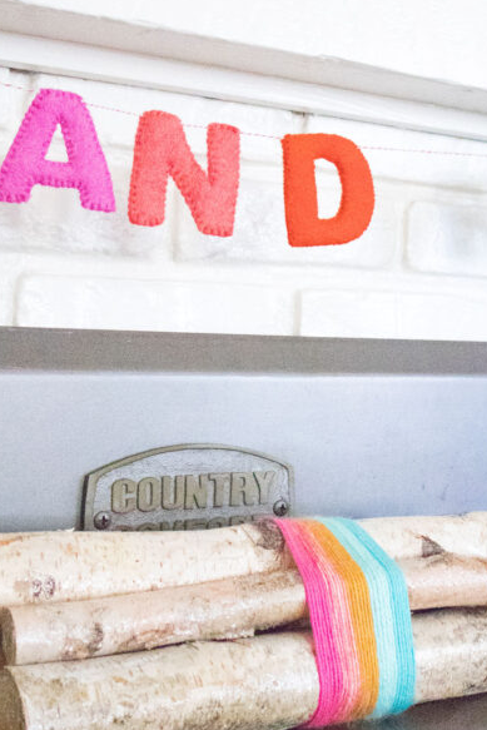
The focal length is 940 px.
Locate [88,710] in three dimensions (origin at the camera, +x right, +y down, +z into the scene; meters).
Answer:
(-0.08, 0.17, 0.49)

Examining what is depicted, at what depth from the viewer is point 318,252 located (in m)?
0.89

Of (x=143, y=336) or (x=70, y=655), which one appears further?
(x=143, y=336)

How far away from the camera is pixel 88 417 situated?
692mm

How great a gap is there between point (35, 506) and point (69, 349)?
120 mm

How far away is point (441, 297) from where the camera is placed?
96 centimetres

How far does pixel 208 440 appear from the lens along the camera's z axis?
74 centimetres

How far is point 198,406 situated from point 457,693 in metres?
0.27

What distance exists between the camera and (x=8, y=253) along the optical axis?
772 mm

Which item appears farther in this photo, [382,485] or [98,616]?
[382,485]

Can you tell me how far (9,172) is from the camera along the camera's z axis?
0.64m

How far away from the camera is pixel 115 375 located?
705mm

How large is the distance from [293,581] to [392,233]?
446 millimetres

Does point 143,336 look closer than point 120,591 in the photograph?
No

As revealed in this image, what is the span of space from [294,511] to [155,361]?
0.54 feet

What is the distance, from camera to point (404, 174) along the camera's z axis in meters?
0.92

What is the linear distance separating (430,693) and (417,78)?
1.60 feet

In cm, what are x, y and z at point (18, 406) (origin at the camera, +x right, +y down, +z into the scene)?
(-16, 3, 67)

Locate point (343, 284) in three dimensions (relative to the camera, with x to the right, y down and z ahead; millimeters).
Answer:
(98, -79, 910)

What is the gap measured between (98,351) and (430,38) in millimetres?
384

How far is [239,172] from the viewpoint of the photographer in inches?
31.0
